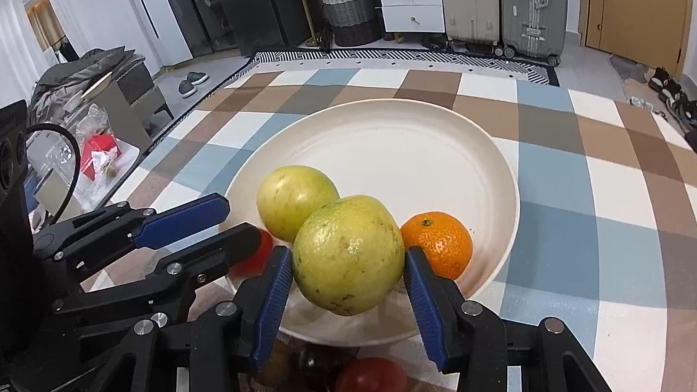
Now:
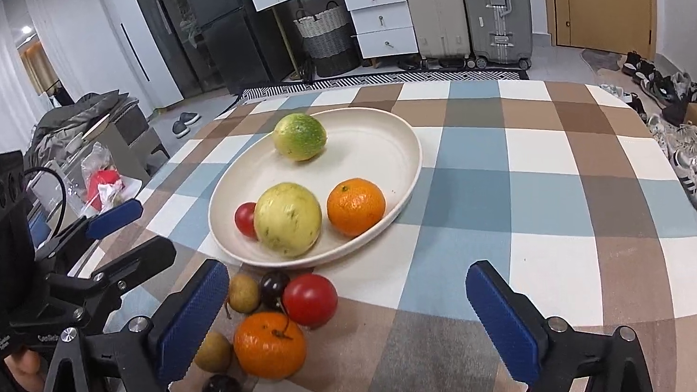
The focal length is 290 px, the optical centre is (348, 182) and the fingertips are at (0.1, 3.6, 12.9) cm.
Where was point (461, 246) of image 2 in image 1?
[548, 313]
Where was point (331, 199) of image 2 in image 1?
[406, 231]
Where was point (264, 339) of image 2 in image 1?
out of view
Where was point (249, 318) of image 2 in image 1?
out of view
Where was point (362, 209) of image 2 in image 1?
[448, 255]
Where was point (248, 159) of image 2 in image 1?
[273, 151]
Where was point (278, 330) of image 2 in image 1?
out of view
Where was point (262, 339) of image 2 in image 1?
out of view
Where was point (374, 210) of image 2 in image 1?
[462, 258]
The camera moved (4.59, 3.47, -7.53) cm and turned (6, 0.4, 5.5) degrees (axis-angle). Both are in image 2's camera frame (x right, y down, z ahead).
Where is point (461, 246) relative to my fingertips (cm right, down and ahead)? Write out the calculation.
Match in image 1: (548, 313)
Lens distortion: too large to triangulate
Depth by eye ≈ 19.7 cm
Right of the camera ≈ 8.3 cm
Down from the camera ≈ 4.6 cm
Offset = (right, down, depth) − fingertips = (8.3, 4.6, 19.7) − (0.1, 3.6, 12.9) = (8.2, 1.0, 6.8) cm
Would the fingertips close on that exact spot? no
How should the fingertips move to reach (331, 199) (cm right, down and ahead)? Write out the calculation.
Match in image 1: (406, 231)
Lens distortion: small
Corrected for the turn = (406, 231) rotated by (-6, -0.4, -5.5) degrees = (411, 257)
Disparity in x = 411 − 331 = 80 px
Pixels from centre = 411 − 348 = 63 px
Depth = (focal length × move right − pixels from centre × move ahead) ÷ disparity = (290 × 4.59 − 63 × (-7.53)) ÷ 80 = (1331.1 − (-474.39)) ÷ 80 = 1805.49 ÷ 80 = 22.6 cm
Right of the camera = (x − centre x) × depth ÷ focal length = (331 − 348) × 22.6 ÷ 290 = -1.3 cm
Down from the camera = (y − centre y) × depth ÷ focal length = (199 − 182) × 22.6 ÷ 290 = 1.3 cm
Offset = (right, down, depth) − fingertips = (-1.3, 1.3, 22.6) − (0.1, 3.6, 12.9) = (-1.4, -2.3, 9.7) cm
Would the fingertips close on that exact spot? no
